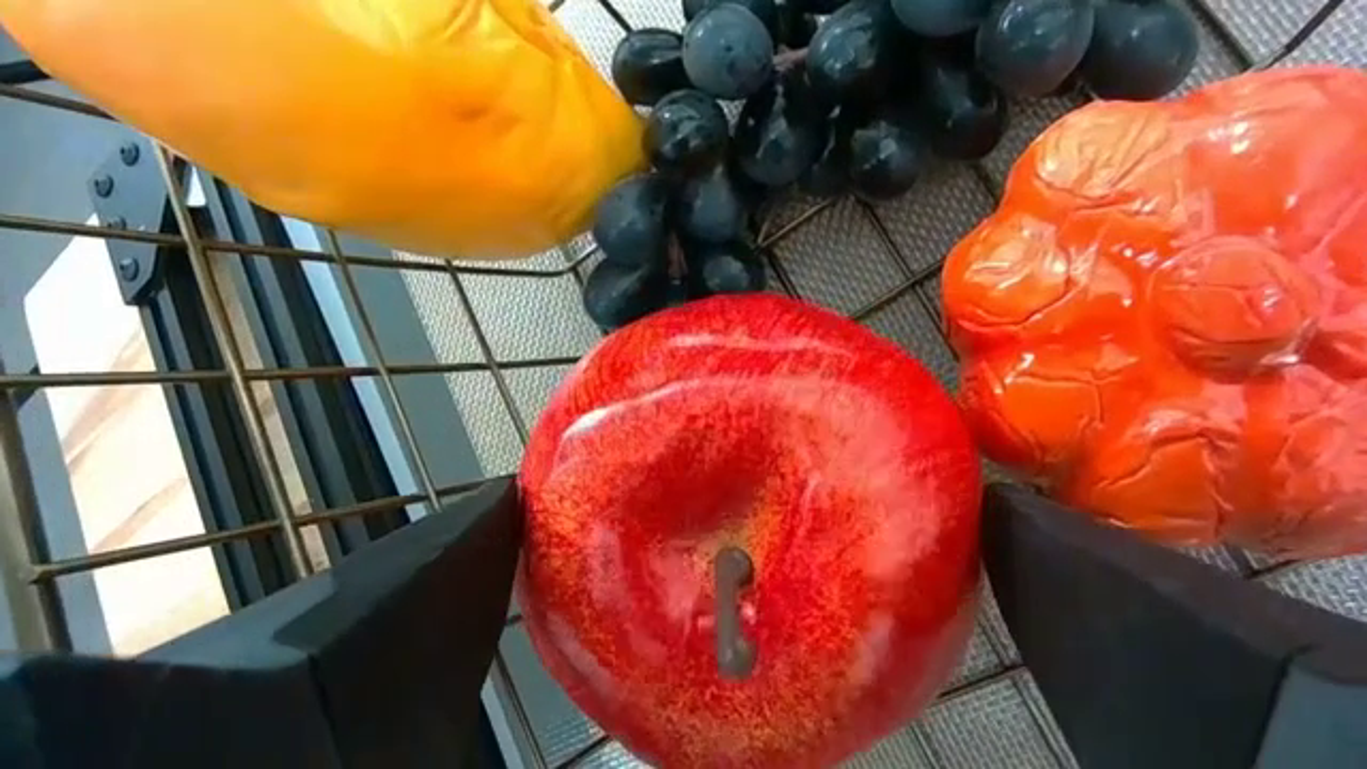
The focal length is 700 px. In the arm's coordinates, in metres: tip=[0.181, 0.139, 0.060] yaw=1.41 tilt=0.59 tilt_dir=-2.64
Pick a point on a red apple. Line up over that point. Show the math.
Red apple: at (748, 535)
Where the gripper would land: (753, 511)
Offset right in the picture ≈ 0.002 m
Offset up in the picture ≈ -0.003 m
Picture right, in the arm's axes = (cos(yaw), sin(yaw)) = (cos(1.41), sin(1.41)) = (0.160, 0.987)
Picture up, in the arm's axes = (-sin(yaw), cos(yaw)) = (-0.987, 0.160)
Move = offset right * picture right + offset up * picture up = 0.002 * (0.160, 0.987) + (-0.003) * (-0.987, 0.160) = (0.003, 0.001) m
Goal = tip + move = (0.181, 0.139) + (0.003, 0.001) = (0.184, 0.140) m
Distance to move = sqrt(0.003^2 + 0.001^2) = 0.003 m
Already lined up (within 0.02 m)? 0.003 < 0.02, so yes
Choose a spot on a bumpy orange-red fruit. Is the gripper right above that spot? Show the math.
Bumpy orange-red fruit: at (1175, 319)
Where the gripper would land: (753, 511)
Offset right in the picture ≈ 0.062 m
Offset up in the picture ≈ 0.029 m
Picture right, in the arm's axes = (cos(yaw), sin(yaw)) = (cos(1.41), sin(1.41)) = (0.160, 0.987)
Picture up, in the arm's axes = (-sin(yaw), cos(yaw)) = (-0.987, 0.160)
Move = offset right * picture right + offset up * picture up = 0.062 * (0.160, 0.987) + 0.029 * (-0.987, 0.160) = (-0.019, 0.066) m
Goal = tip + move = (0.181, 0.139) + (-0.019, 0.066) = (0.162, 0.205) m
Distance to move = sqrt((-0.019)^2 + 0.066^2) = 0.069 m
Lined up (within 0.02 m)? 0.069 >= 0.02, so no
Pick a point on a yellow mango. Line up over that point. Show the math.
Yellow mango: at (342, 107)
Where the gripper would land: (753, 511)
Offset right in the picture ≈ -0.063 m
Offset up in the picture ≈ 0.067 m
Picture right, in the arm's axes = (cos(yaw), sin(yaw)) = (cos(1.41), sin(1.41)) = (0.160, 0.987)
Picture up, in the arm's axes = (-sin(yaw), cos(yaw)) = (-0.987, 0.160)
Move = offset right * picture right + offset up * picture up = -0.063 * (0.160, 0.987) + 0.067 * (-0.987, 0.160) = (-0.076, -0.051) m
Goal = tip + move = (0.181, 0.139) + (-0.076, -0.051) = (0.105, 0.088) m
Distance to move = sqrt((-0.076)^2 + (-0.051)^2) = 0.092 m
Already lined up (within 0.02 m)? 0.092 >= 0.02, so no
